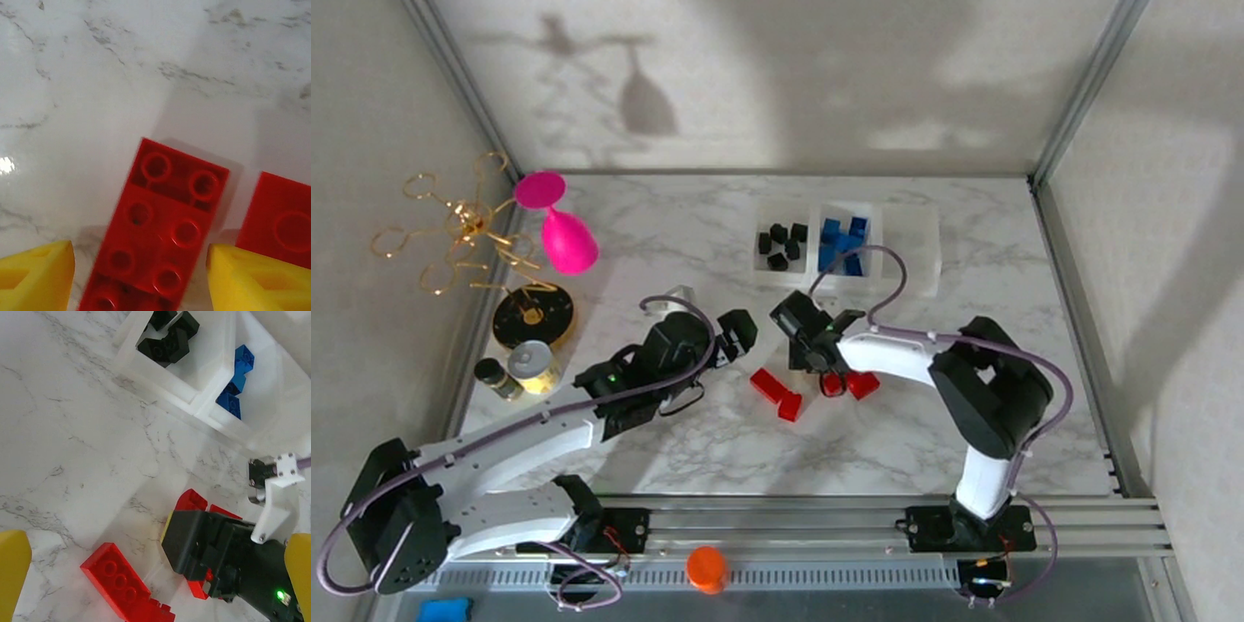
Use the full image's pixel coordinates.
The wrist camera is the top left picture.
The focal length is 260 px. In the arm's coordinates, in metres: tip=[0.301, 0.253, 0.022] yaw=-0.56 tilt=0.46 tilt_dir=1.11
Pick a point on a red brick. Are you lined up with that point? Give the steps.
Red brick: pixel (161, 240)
Going straight down, the gripper lands at: (140, 255)
Gap right in the picture ≈ 0.007 m
Gap up in the picture ≈ 0.008 m
Picture right, in the arm's axes = (cos(yaw), sin(yaw)) = (cos(-0.56), sin(-0.56)) = (0.847, -0.531)
Picture up, in the arm's axes = (-sin(yaw), cos(yaw)) = (0.531, 0.847)
Move = gap right * picture right + gap up * picture up = 0.007 * (0.847, -0.531) + 0.008 * (0.531, 0.847) = (0.010, 0.003) m
Goal = tip + move = (0.301, 0.253) + (0.010, 0.003) = (0.311, 0.256) m
Distance to move = sqrt(0.010^2 + 0.003^2) = 0.010 m
Lined up (within 0.02 m)? 0.010 < 0.02, so yes
